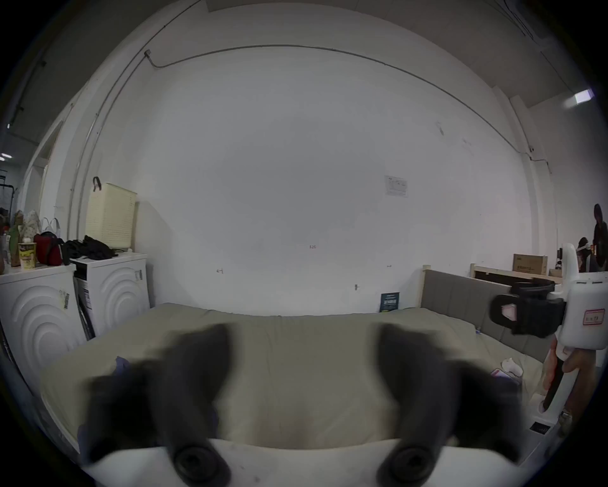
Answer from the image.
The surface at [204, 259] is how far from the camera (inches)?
45.8
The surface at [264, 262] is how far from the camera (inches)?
47.5
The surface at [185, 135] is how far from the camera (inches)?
44.4
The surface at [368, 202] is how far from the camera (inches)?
50.4
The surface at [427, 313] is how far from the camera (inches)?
40.7
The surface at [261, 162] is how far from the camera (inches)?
47.2
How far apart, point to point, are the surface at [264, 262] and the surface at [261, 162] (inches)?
28.1
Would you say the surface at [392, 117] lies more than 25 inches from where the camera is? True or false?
true
